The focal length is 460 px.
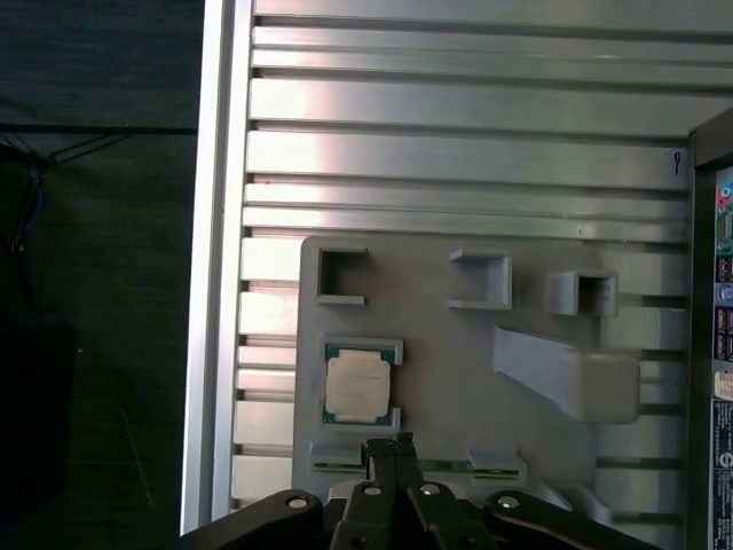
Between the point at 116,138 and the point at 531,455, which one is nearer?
the point at 531,455

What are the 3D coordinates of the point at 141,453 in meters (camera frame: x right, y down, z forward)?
(-0.580, 0.451, 1.173)

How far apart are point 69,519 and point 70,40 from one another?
50.62 inches

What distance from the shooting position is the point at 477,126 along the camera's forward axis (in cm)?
33.8

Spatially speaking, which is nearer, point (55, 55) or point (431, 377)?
point (431, 377)

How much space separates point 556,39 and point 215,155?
0.270m

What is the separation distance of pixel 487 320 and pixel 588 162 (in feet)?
0.462

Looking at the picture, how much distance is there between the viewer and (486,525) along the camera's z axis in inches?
4.30

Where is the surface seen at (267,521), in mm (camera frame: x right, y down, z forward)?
(-21, 52, 96)

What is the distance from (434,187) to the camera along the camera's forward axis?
0.337 metres

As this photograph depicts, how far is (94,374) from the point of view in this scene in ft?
3.882

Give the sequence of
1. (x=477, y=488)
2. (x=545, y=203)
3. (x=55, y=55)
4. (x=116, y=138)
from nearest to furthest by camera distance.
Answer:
(x=477, y=488) < (x=545, y=203) < (x=116, y=138) < (x=55, y=55)

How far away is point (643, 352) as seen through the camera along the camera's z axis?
0.334 metres

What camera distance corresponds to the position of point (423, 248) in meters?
0.329

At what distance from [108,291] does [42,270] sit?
0.187 meters

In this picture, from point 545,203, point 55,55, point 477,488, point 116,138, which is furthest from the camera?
point 55,55

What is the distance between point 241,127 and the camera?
0.337 meters

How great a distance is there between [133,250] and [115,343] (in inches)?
9.81

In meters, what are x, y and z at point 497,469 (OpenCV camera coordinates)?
(0.089, 0.126, 0.302)

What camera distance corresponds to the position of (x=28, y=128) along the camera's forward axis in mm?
985

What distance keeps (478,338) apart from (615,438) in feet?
0.416

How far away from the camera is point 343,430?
31.2 centimetres

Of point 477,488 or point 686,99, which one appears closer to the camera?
point 477,488
